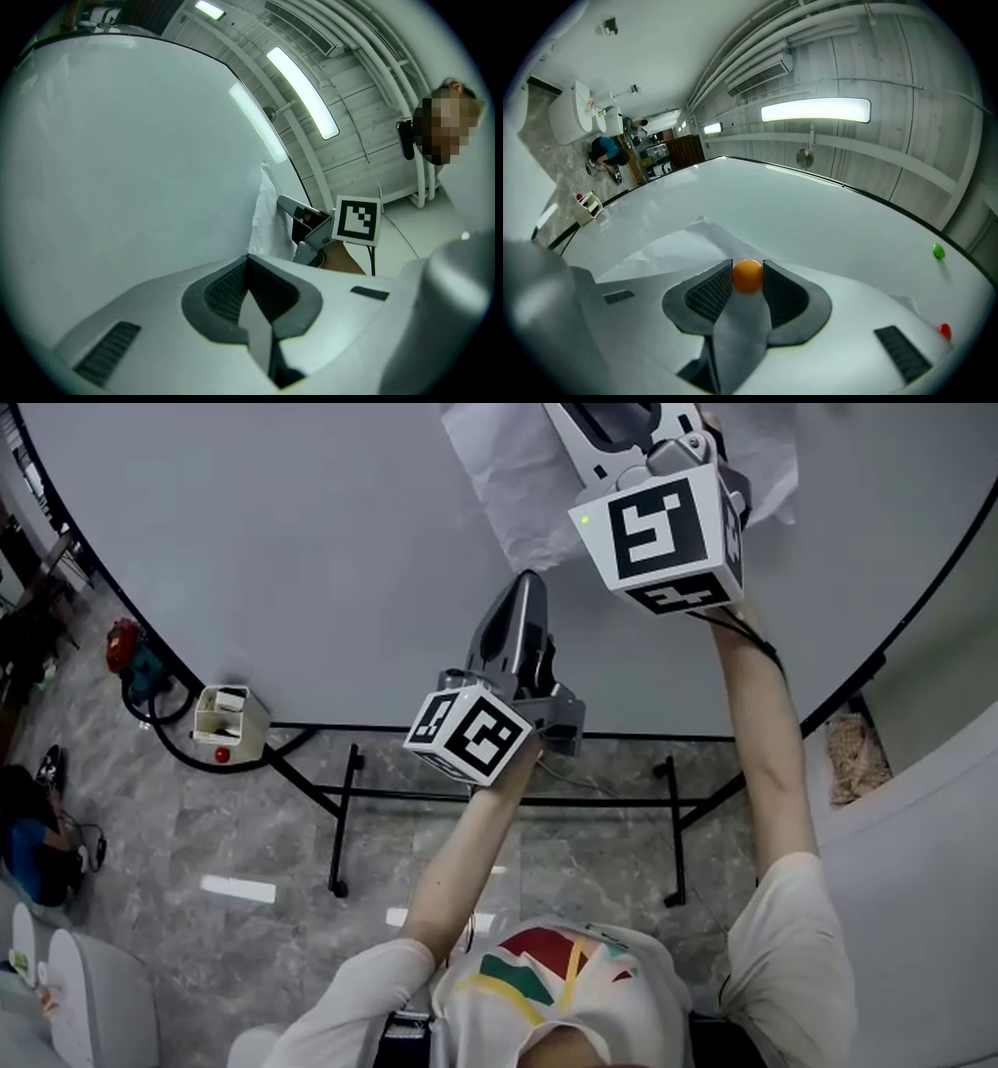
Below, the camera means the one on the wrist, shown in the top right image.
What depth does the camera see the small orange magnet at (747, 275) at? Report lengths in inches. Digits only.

4

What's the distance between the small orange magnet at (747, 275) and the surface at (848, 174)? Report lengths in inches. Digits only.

62

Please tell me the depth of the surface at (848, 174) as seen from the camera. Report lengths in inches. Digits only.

43

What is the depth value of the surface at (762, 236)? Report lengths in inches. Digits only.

6

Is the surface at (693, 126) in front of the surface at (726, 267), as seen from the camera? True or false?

false

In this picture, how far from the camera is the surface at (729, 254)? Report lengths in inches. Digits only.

5

